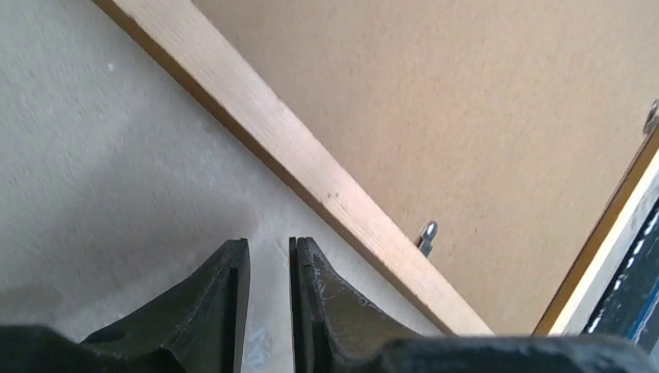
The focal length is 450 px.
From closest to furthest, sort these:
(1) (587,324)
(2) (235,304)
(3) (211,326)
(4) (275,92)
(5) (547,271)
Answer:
1. (3) (211,326)
2. (2) (235,304)
3. (4) (275,92)
4. (5) (547,271)
5. (1) (587,324)

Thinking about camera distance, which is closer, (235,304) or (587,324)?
(235,304)

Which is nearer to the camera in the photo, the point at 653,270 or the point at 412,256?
the point at 412,256

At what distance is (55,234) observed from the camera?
0.12 meters

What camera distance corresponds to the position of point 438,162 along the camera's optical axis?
0.650 ft

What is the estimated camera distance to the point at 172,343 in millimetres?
65

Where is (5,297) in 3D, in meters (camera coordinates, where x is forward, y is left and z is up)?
(0.120, 0.092, -0.031)

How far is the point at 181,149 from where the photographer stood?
139mm

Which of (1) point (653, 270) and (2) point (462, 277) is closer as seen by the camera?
(2) point (462, 277)

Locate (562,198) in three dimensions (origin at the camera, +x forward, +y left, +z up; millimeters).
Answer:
(262, -131, -7)

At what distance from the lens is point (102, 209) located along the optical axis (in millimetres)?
129

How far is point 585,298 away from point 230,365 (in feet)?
1.02

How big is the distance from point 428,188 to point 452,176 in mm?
15

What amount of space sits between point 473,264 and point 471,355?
0.678 feet

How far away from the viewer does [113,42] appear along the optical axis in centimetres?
12.0

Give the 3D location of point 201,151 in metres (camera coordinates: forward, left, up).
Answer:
(0.143, 0.042, 0.011)

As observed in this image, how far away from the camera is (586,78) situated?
252 mm

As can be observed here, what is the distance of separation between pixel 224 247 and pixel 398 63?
98 millimetres

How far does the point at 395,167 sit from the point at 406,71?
3.8cm

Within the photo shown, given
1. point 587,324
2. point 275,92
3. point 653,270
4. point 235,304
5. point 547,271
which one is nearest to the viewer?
point 235,304

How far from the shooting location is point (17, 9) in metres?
0.11

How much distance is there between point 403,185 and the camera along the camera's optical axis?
18.9 cm

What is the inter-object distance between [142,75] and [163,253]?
0.188 feet
